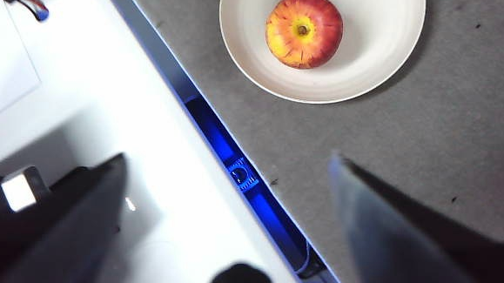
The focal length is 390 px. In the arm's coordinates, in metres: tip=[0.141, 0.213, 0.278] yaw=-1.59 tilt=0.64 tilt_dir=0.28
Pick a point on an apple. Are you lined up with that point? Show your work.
Apple: pixel (304, 24)
Where the gripper would land if it went straight down: (290, 176)
Error right in the picture ≈ 0.018 m
Error up in the picture ≈ 0.131 m
Picture right, in the arm's axes = (cos(yaw), sin(yaw)) = (cos(-1.59), sin(-1.59)) = (-0.019, -1.000)
Picture up, in the arm's axes = (-sin(yaw), cos(yaw)) = (1.000, -0.019)
Move = error right × picture right + error up × picture up = 0.018 × (-0.019, -1.000) + 0.131 × (1.000, -0.019) = (0.131, -0.020) m
Goal = tip + move = (0.141, 0.213) + (0.131, -0.020) = (0.272, 0.193) m
Length of the move = √(0.131² + (-0.020)²) = 0.133 m
Lined up (within 0.02 m)? 0.133 ≥ 0.02, so no
